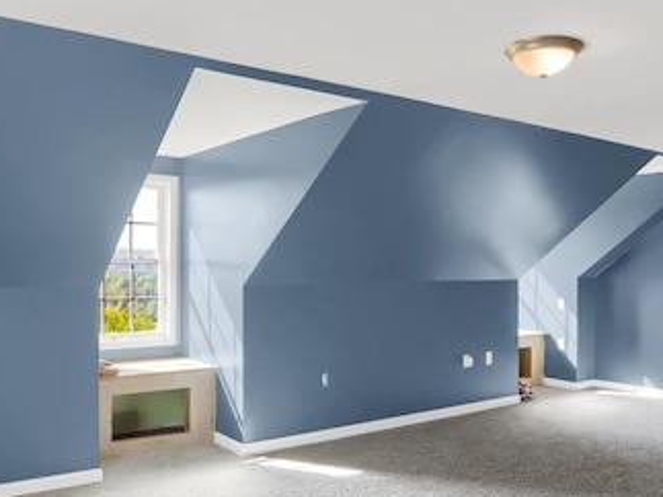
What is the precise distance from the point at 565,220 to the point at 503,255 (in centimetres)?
57

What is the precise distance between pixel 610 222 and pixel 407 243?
260cm

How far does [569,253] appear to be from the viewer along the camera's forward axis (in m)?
7.05

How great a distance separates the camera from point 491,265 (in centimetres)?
590

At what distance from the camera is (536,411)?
233 inches

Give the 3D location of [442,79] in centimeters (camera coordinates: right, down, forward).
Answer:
(55, -83, 351)

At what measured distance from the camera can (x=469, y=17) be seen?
2.68 metres

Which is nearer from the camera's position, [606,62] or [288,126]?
[606,62]

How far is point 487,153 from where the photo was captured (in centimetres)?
458

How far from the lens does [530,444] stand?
4.88 meters

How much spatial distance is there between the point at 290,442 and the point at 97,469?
131 centimetres

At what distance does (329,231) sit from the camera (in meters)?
4.59

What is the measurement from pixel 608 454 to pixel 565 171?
2.00 metres

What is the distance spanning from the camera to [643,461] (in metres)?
4.49

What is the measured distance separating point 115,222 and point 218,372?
1613 mm

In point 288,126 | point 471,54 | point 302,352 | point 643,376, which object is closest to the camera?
point 471,54

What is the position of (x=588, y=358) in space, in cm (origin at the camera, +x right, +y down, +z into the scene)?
(261, 112, 709)

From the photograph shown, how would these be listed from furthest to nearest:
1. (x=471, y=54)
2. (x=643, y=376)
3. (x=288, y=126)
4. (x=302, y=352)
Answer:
(x=643, y=376)
(x=302, y=352)
(x=288, y=126)
(x=471, y=54)

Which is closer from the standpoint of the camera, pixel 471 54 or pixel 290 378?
pixel 471 54

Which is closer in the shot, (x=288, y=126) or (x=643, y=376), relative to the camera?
(x=288, y=126)

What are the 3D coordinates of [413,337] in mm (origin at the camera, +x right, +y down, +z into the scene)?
(654, 713, 5557)

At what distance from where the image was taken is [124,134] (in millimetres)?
3325

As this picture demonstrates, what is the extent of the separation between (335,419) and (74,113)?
2.92 m
